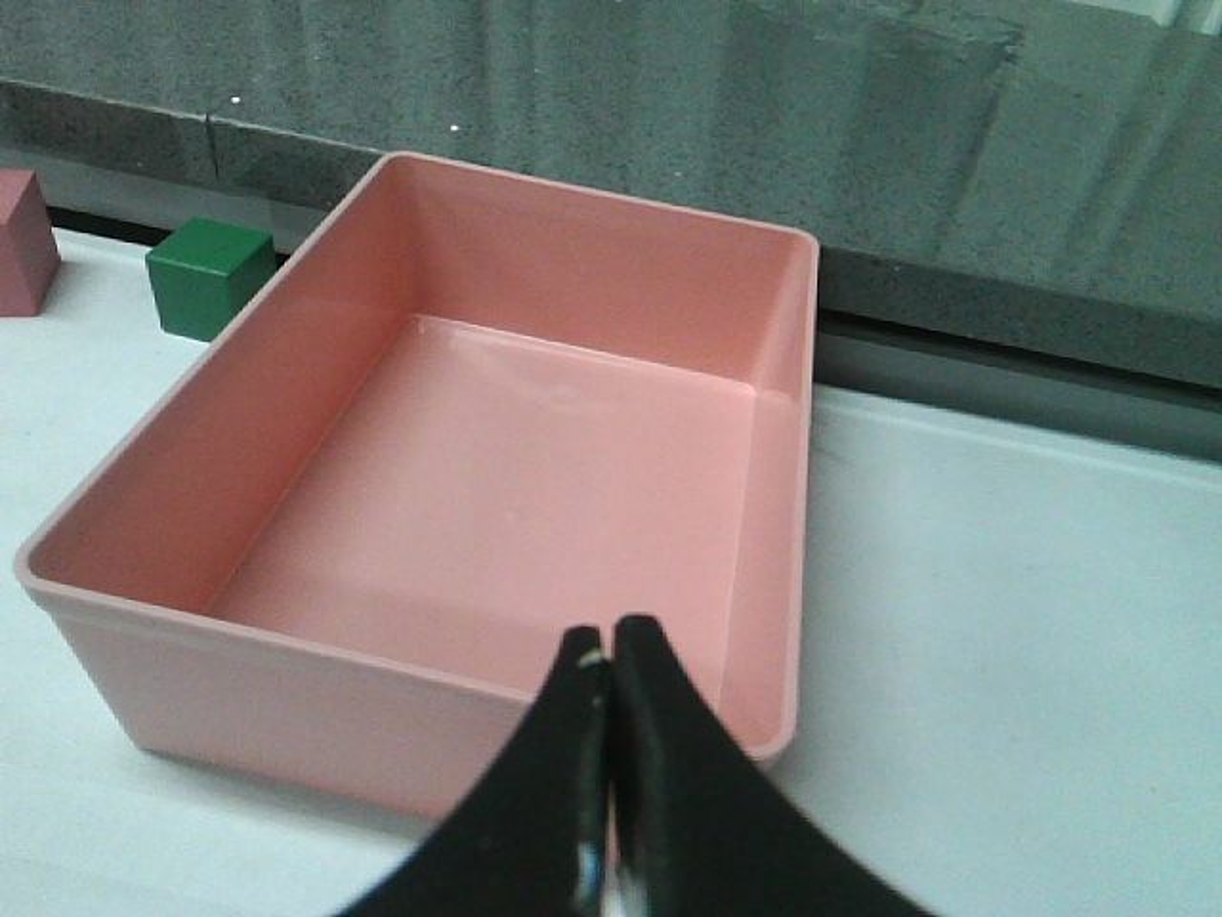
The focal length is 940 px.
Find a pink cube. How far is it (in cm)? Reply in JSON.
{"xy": [31, 249], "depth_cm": 52.8}
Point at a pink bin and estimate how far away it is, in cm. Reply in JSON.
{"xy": [506, 415], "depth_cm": 51.4}
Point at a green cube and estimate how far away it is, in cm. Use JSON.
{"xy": [205, 272], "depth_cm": 50.5}
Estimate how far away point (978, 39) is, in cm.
83.0
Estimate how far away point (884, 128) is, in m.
0.647
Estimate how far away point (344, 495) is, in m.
0.453
